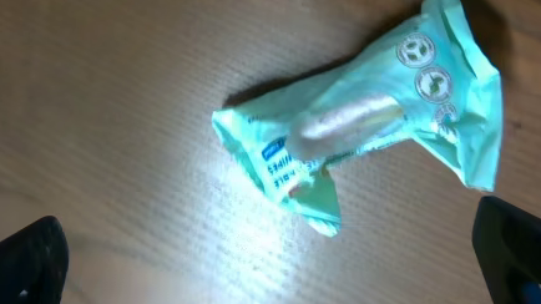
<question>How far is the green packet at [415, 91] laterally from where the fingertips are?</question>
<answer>right 58 millimetres</answer>
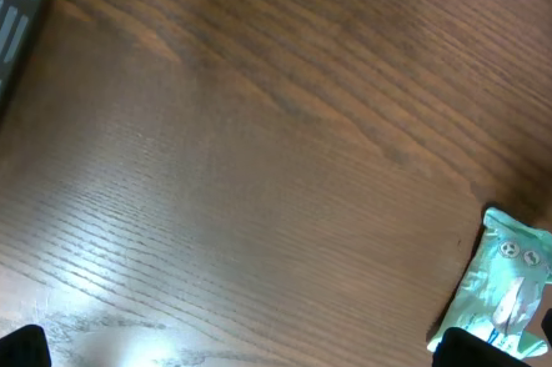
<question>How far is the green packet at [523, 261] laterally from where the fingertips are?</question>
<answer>right 222 millimetres</answer>
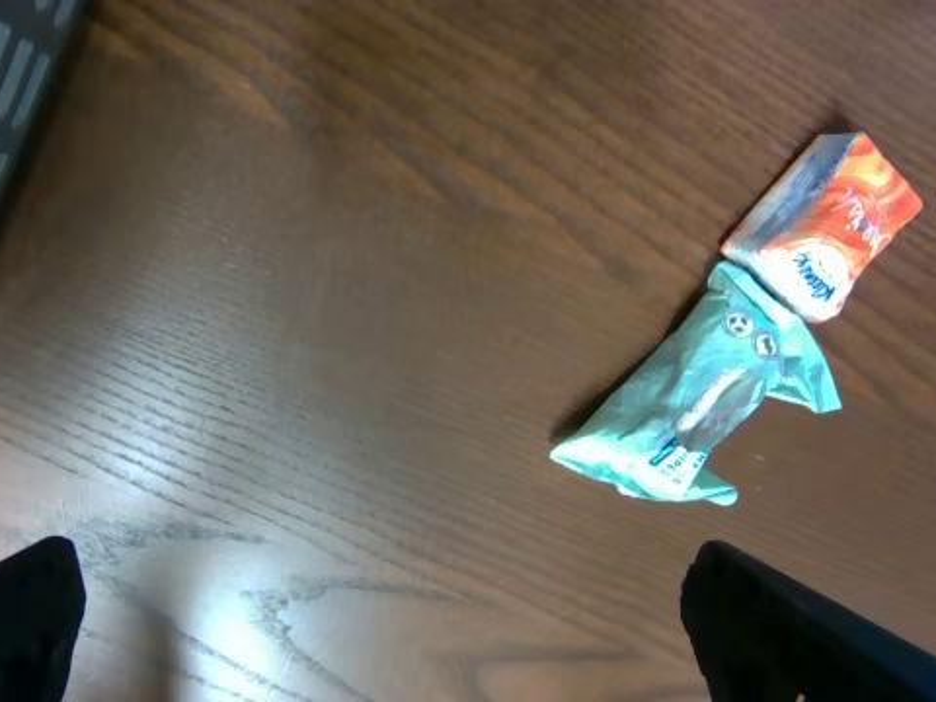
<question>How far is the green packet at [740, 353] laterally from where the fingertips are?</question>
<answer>right 163 millimetres</answer>
